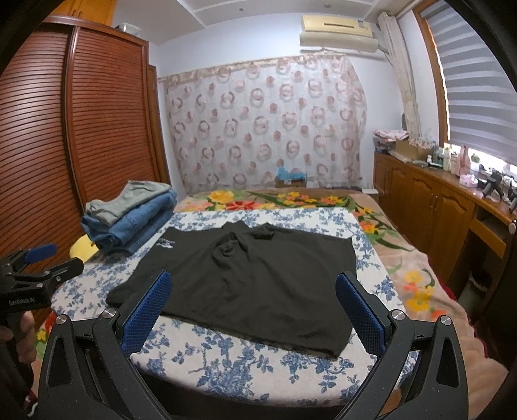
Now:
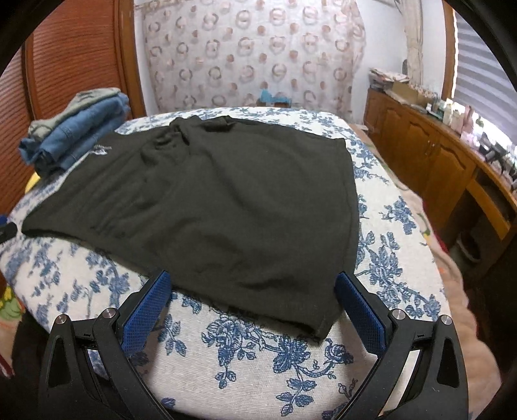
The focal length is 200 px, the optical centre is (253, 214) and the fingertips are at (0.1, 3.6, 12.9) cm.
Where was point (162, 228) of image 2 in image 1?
[250, 312]
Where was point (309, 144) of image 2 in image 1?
[327, 247]
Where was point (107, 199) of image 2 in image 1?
[198, 291]
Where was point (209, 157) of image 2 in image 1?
[265, 264]
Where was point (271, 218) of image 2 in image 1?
[310, 303]
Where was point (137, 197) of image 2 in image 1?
[223, 292]
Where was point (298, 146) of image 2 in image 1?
[320, 250]
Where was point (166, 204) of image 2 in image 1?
[247, 298]
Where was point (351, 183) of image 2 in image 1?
[355, 274]
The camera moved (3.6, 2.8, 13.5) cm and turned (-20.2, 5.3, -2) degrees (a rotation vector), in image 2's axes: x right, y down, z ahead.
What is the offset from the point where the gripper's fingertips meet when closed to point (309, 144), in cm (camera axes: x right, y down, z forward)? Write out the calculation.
Match in image 1: (327, 247)
Lens distortion: too large to triangulate
Depth ≈ 23.9 cm
Right of the camera ≈ 7.2 cm
Down from the camera ≈ -9.0 cm
From the fingertips = (right, down, depth) - fingertips = (7.2, -9.0, 23.9) - (0.1, 3.6, 12.9) = (7.1, -12.6, 11.0) cm
Between the fingers? no
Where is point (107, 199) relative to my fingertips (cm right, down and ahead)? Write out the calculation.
Match in image 1: (198, 291)
Lens distortion: too large to triangulate
Depth ≈ 16.9 cm
Right of the camera ≈ -15.3 cm
Down from the camera ≈ -1.6 cm
From the fingertips = (right, down, depth) - fingertips = (-15.3, -1.6, 16.9) - (0.1, 3.6, 12.9) = (-15.4, -5.2, 4.0) cm
Between the fingers? no
